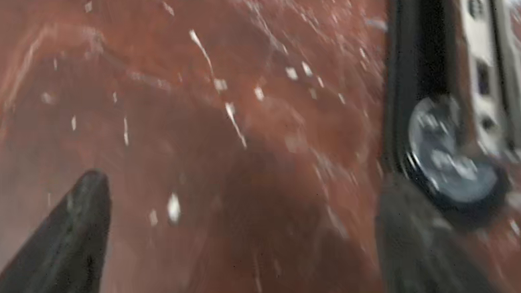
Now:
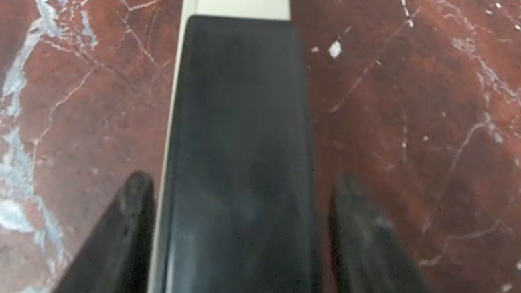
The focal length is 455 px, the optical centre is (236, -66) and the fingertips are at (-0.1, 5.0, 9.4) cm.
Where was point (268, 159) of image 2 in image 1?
out of view
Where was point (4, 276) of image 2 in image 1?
out of view
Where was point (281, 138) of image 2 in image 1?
out of view
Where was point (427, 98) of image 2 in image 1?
[272, 220]
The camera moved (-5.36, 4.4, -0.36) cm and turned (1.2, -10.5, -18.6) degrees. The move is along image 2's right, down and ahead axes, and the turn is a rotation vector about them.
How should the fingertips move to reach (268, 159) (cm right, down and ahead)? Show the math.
In image 1: out of view, so can't triangulate
Estimated depth: about 8.2 cm
Right of the camera: about 0.6 cm
Down from the camera: about 3.8 cm
From the fingertips = (right, down, depth) - fingertips = (0.6, 3.8, 8.2) - (-0.1, 5.0, 9.4) = (0.7, -1.2, -1.2) cm
If I closed now, would that point be between the fingertips? maybe
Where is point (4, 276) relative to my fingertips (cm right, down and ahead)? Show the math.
In image 1: out of view, so can't triangulate
Estimated depth: about 11.7 cm
Right of the camera: about -6.0 cm
Down from the camera: about 8.3 cm
From the fingertips = (right, down, depth) - fingertips = (-6.0, 8.3, 11.7) - (-0.1, 5.0, 9.4) = (-5.9, 3.3, 2.3) cm
If I closed now, would that point be between the fingertips? no
